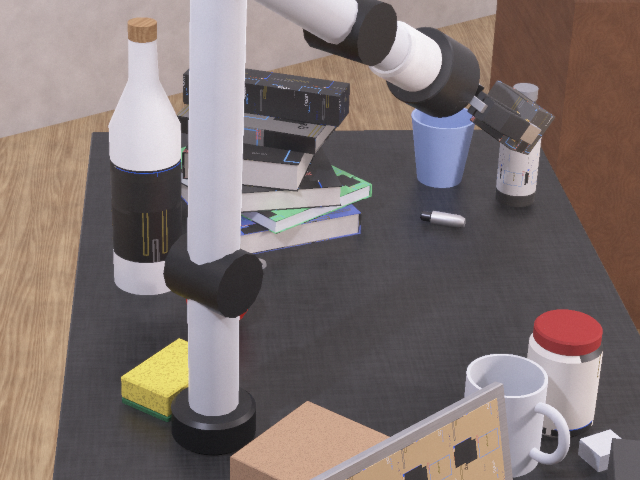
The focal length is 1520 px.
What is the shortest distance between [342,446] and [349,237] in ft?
1.881

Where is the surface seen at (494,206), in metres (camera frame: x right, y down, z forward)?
(0.217, -0.042, 1.885)

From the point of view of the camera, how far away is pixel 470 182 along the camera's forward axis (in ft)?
6.381

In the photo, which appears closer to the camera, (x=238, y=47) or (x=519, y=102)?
(x=238, y=47)

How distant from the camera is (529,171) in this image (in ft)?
6.123

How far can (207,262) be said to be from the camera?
4.350ft

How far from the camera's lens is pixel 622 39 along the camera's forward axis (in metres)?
2.827

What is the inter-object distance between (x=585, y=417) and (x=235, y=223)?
15.37 inches

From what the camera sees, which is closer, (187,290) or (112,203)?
(187,290)

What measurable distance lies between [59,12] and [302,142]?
2.244 meters

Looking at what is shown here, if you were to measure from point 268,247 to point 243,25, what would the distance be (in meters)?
0.550

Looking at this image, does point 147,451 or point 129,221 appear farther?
point 129,221

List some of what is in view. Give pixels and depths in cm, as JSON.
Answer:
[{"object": "block", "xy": [597, 449], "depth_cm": 140.2}, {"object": "cup", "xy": [441, 147], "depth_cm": 189.3}]

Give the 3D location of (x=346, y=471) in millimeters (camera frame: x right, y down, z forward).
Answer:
(18, 160, 1047)

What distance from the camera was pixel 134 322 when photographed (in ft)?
5.287

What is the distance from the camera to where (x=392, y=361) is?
5.114 ft

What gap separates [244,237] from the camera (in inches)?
68.57

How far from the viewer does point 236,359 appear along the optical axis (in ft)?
4.556
